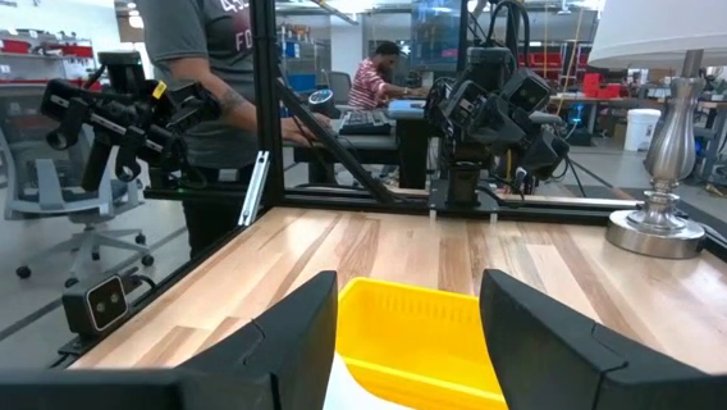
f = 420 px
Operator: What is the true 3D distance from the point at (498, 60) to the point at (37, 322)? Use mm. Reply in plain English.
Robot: A straight line from the point at (498, 60) to the point at (37, 322) would be 1912 millimetres long.
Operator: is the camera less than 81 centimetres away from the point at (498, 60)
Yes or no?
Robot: Yes
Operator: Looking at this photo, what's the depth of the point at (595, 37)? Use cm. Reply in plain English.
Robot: The distance between the lens and the point at (595, 37) is 59.0 centimetres.
